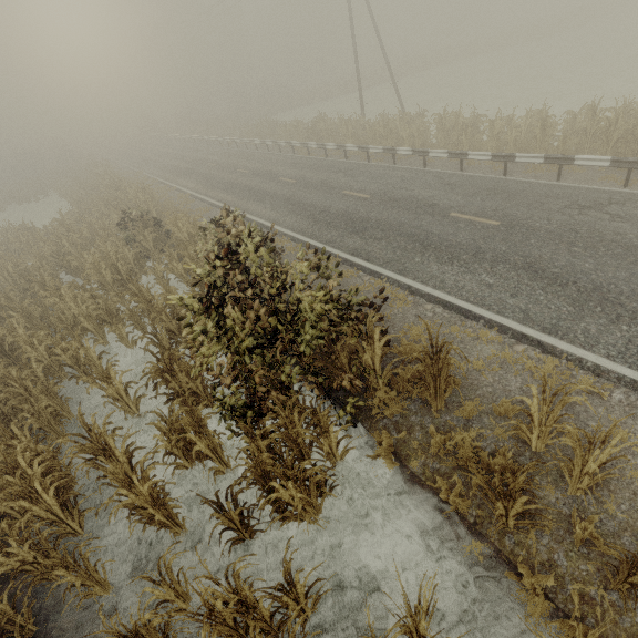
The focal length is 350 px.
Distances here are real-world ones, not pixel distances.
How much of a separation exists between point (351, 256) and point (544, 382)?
25.4 feet

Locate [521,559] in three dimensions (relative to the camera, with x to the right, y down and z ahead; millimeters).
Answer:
(2465, 2937, 4141)

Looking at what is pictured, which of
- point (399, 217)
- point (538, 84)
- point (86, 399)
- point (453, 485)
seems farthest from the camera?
point (538, 84)

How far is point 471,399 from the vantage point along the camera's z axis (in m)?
6.35

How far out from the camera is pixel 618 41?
34.3 metres

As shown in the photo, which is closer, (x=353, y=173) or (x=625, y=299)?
(x=625, y=299)

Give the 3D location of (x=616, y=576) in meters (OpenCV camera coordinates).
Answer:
(3.53, 3.06, 3.99)

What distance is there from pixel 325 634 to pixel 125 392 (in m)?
6.26

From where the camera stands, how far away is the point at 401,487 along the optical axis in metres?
5.76

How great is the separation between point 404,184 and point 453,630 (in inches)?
572

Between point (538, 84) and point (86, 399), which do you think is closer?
point (86, 399)

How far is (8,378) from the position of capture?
28.4 feet

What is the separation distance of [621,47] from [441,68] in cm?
2111

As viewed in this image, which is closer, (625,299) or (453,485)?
(453,485)

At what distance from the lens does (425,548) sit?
16.6ft

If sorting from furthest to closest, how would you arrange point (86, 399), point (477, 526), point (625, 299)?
point (86, 399) → point (625, 299) → point (477, 526)

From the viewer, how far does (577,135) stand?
1449cm

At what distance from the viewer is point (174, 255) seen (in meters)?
13.4

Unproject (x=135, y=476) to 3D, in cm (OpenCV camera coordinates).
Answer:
(-275, 239, 539)

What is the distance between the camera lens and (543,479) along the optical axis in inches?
197

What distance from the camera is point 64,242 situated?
637 inches
